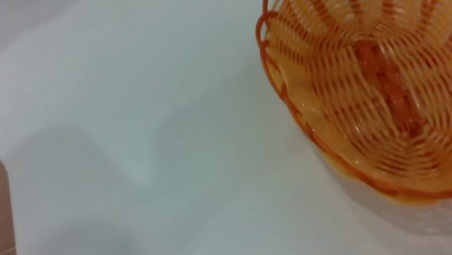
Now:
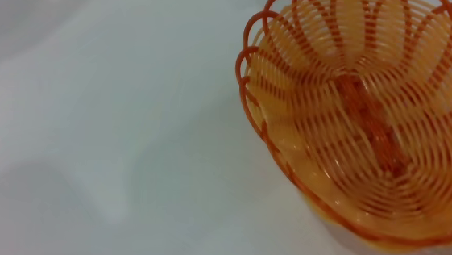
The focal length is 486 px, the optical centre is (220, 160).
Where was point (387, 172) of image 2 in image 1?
[404, 132]
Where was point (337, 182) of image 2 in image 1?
[354, 143]
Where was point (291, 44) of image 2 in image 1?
[309, 10]
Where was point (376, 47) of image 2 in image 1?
[393, 13]
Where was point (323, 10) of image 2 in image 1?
out of view
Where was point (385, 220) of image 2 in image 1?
[401, 178]
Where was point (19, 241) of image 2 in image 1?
[46, 202]
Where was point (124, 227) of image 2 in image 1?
[147, 189]
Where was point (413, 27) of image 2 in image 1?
out of view
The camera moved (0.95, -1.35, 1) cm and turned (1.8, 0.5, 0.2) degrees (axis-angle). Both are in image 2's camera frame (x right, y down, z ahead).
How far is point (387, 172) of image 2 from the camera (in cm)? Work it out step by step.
Same point in image 1: (404, 132)
Lens distortion: small
Without the rotation = (404, 132) rotated by (-1.8, -0.5, -0.2) degrees = (399, 147)
Disparity in y = 147 − 172 = -25 px
Pixels from centre = 147 − 160 = -13 px
Depth = (focal length × move down − pixels from centre × move ahead) / disparity = (486 × (-1.35) − (-13) × 1) / (-25) = (-656.1 − (-13)) / (-25) = -643.1 / (-25) = 25.7 cm
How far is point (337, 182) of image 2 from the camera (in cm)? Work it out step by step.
Same point in image 1: (354, 143)
Lens distortion: small
Without the rotation = (354, 143) rotated by (-1.8, -0.5, -0.2) degrees = (349, 158)
Disparity in y = 158 − 182 = -24 px
Pixels from centre = 158 − 160 = -2 px
Depth = (focal length × move down − pixels from centre × move ahead) / disparity = (486 × (-1.35) − (-2) × 1) / (-24) = (-656.1 − (-2)) / (-24) = -654.1 / (-24) = 27.3 cm
